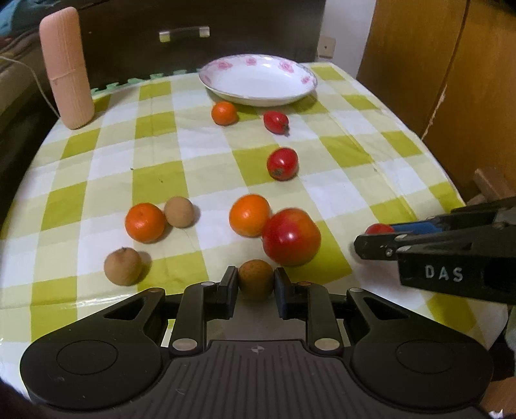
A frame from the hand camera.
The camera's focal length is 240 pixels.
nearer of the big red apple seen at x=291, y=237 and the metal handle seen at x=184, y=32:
The big red apple.
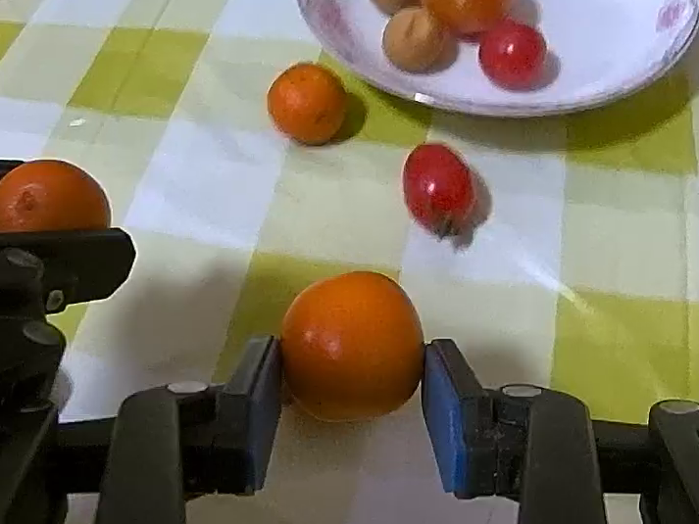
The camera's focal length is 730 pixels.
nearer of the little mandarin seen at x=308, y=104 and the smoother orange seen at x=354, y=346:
The smoother orange.
